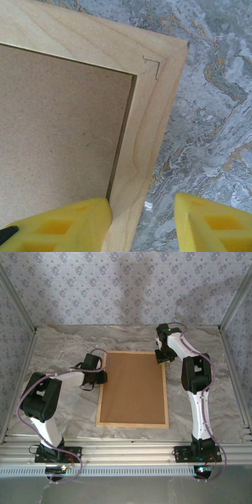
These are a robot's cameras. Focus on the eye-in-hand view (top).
Input: From the wrist cam's point of view, where is the backing board at pixel x=36, y=120 relative to the gripper's aim, horizontally and vertically?
A: 4.4 centimeters to the left; 3.6 centimeters up B: 4.4 centimeters to the left; 3.6 centimeters down C: 4.4 centimeters to the right; 3.6 centimeters up D: 4.4 centimeters to the right; 3.6 centimeters down
Output: A: 4.4 centimeters to the left; 3.6 centimeters up
Input: The backing board at pixel x=36, y=120: how far in front of the fingers, along the direction the hand points?
Output: 1.1 centimeters
